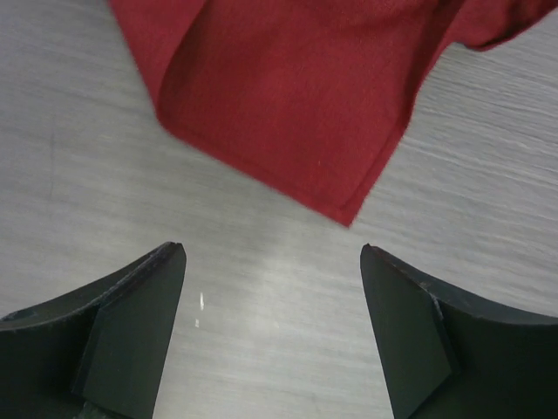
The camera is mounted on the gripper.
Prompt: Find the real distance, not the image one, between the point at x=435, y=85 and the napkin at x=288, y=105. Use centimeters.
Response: 11.3 cm or so.

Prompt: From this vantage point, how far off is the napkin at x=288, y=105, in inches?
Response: The depth is 9.8 in.

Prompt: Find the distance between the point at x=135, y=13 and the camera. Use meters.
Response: 0.216 m from the camera.

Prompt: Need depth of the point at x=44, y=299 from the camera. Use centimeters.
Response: The depth is 25.0 cm.

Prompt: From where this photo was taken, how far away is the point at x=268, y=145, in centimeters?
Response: That's 25.0 cm.

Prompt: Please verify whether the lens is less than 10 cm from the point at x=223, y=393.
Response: no

